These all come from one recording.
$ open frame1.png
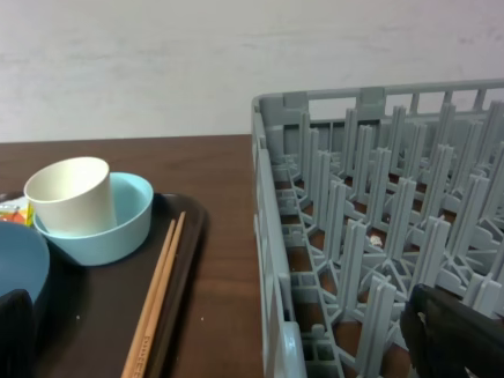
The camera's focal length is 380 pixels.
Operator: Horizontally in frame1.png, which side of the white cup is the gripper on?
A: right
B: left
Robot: A
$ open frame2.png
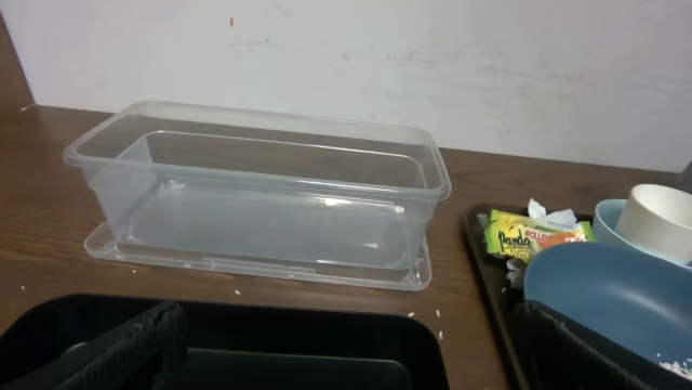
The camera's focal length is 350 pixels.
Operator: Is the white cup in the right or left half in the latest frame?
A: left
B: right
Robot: B
